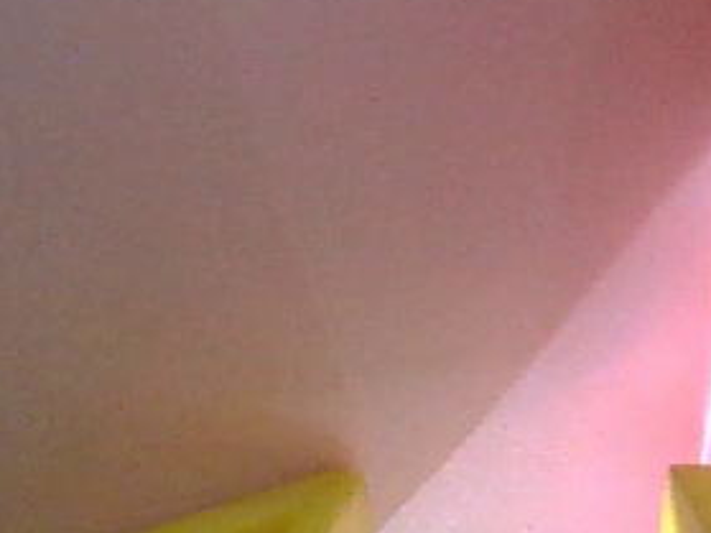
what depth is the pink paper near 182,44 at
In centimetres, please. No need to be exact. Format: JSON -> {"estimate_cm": 7}
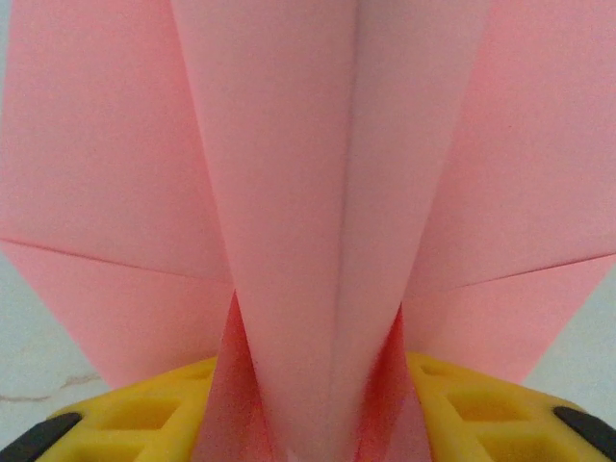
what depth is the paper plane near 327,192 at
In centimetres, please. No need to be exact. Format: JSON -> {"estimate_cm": 6}
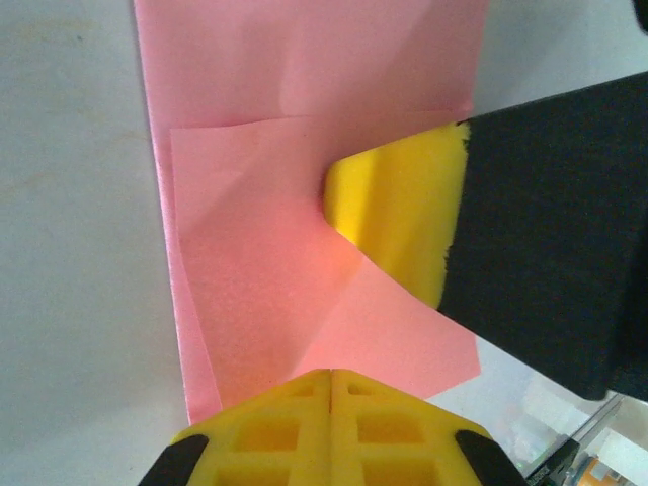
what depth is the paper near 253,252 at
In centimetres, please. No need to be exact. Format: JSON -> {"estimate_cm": 9}
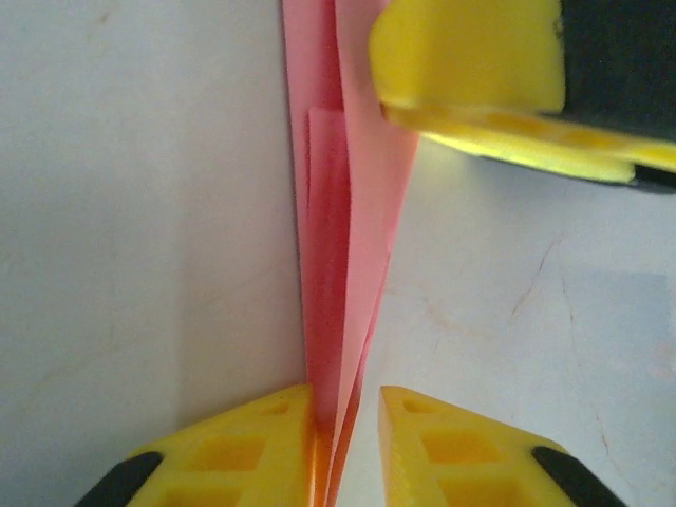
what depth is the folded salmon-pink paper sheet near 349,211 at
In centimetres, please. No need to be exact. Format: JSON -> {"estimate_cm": 9}
